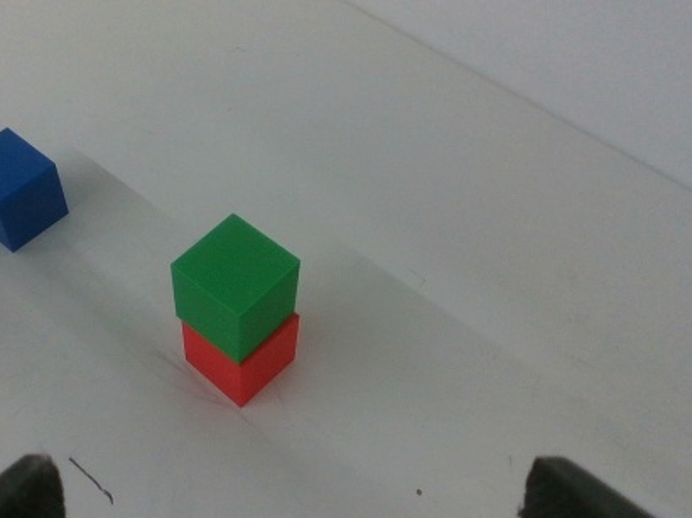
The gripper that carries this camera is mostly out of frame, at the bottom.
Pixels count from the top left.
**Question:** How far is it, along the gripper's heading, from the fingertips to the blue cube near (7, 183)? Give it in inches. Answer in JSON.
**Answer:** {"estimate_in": 15.3}

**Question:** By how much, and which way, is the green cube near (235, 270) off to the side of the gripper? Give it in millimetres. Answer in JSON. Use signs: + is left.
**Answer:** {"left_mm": 19}

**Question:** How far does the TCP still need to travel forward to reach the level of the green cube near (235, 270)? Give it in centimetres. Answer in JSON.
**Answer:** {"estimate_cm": 28.4}

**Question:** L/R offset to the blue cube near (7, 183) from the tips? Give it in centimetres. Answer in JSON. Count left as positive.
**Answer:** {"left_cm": 16.9}

